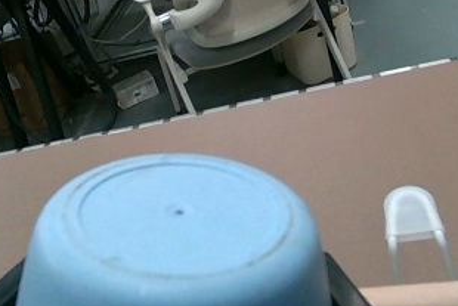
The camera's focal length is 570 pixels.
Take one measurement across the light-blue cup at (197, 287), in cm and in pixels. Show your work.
Real span ≈ 6.1 cm
Edge pixels: (21, 287), (327, 287)
Span in the image = 327 - 21 = 306 px
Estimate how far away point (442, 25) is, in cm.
220.8
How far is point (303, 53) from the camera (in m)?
2.025
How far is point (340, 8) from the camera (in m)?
2.061
